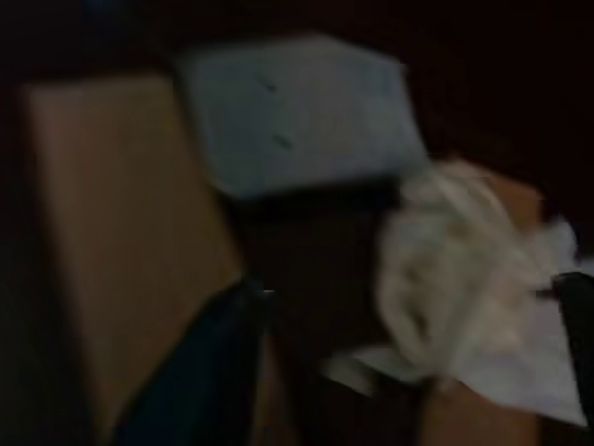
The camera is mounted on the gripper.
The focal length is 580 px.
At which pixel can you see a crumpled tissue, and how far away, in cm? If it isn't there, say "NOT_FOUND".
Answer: x=468, y=281, 17.0 centimeters
